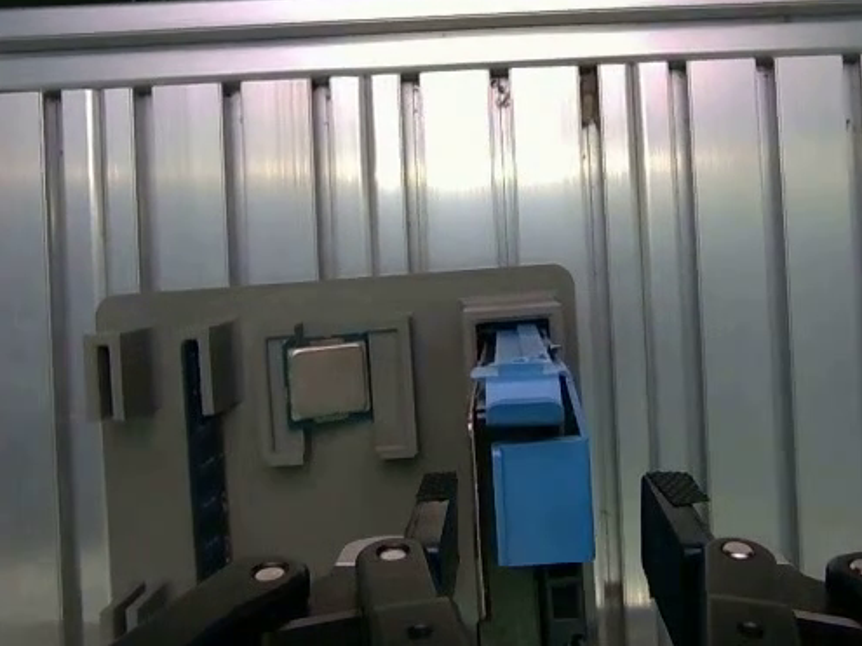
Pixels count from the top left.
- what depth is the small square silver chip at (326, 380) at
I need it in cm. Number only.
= 28.7
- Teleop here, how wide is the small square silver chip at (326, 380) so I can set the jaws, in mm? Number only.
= 33
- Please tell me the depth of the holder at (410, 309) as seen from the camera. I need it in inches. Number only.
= 11.7
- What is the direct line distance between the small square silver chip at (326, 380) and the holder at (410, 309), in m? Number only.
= 0.045
